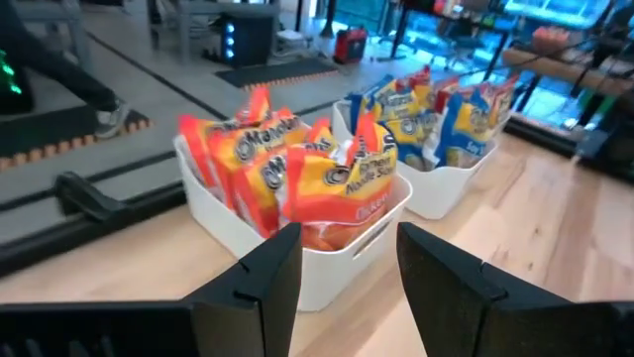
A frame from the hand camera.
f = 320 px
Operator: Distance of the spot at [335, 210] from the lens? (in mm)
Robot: 223 millimetres.
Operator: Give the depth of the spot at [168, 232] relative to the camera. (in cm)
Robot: 31.0 centimetres.
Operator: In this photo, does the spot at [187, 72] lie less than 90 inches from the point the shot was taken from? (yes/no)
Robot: No.
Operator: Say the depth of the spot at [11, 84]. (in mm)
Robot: 1932 millimetres.
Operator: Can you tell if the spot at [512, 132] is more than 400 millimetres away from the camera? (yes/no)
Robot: Yes.
